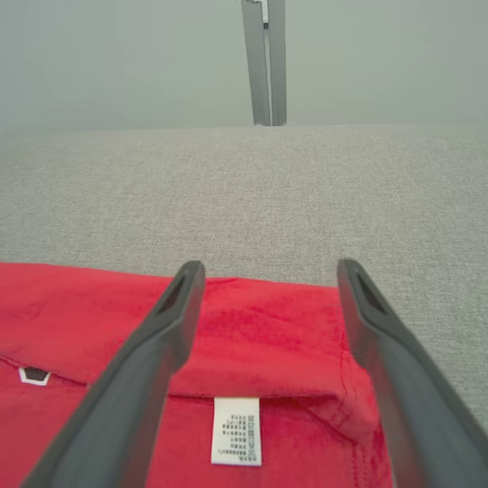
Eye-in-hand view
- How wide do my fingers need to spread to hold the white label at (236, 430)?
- 2.5 centimeters
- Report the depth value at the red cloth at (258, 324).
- 20.4 centimeters
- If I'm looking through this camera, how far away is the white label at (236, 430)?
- 17.1 centimeters
